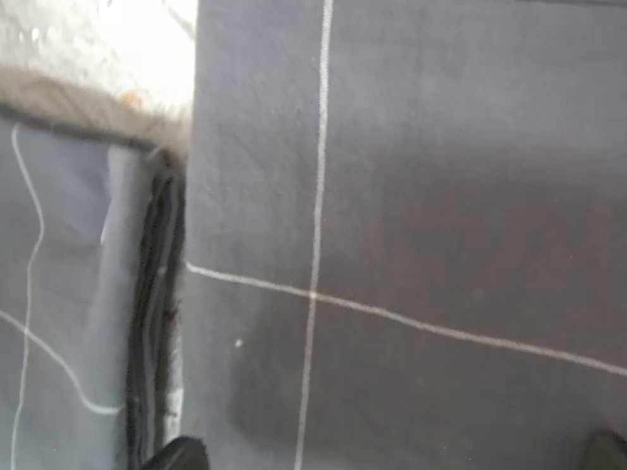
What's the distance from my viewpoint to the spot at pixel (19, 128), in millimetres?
156 millimetres
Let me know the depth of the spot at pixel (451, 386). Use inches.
3.7 inches
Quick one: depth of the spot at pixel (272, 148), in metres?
0.104 metres
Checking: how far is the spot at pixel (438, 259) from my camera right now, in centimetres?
9.1 centimetres
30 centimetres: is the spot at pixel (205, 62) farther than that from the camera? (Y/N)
N
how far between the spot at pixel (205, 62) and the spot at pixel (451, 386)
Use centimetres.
9.2 centimetres
